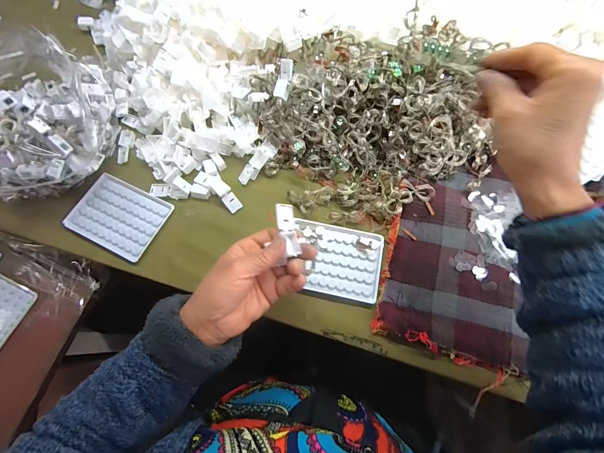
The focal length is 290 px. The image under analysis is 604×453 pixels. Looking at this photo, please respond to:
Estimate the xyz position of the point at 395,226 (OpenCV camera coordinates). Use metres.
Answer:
(0.130, 0.000, 0.404)

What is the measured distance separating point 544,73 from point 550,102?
0.025 metres

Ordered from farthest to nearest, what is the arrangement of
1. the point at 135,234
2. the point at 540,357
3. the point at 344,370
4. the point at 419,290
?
the point at 344,370, the point at 135,234, the point at 419,290, the point at 540,357

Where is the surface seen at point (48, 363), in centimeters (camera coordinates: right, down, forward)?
(-34.6, 18.7, 39.8)

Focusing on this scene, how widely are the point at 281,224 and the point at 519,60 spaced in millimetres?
242

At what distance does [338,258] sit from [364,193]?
106 millimetres

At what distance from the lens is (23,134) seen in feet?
1.170

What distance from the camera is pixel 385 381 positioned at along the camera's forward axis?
1.866ft

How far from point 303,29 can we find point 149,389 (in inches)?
18.93

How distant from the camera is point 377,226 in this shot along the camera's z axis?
1.366ft

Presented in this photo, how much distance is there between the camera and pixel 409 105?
1.291 ft

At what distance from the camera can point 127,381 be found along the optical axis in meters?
0.276

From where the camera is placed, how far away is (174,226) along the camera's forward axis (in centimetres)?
41.7

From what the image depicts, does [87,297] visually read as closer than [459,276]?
No

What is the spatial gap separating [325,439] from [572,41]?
25.96 inches

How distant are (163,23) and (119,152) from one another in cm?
19.9

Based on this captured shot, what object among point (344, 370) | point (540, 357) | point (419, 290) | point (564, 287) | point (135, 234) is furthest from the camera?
point (344, 370)

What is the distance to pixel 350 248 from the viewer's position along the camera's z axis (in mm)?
397

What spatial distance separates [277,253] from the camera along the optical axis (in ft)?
0.954

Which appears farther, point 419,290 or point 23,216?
point 23,216

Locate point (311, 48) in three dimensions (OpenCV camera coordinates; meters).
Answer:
(0.014, -0.260, 0.425)

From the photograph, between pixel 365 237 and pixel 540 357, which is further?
pixel 365 237

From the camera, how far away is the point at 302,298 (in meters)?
0.377
